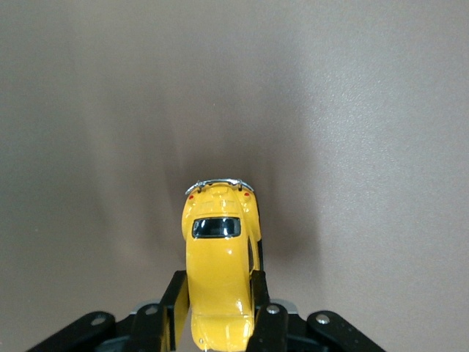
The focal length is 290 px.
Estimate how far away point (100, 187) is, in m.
0.188
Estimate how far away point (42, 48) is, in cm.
17.8
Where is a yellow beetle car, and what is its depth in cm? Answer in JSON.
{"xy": [220, 214], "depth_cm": 15.0}
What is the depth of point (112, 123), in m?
0.179
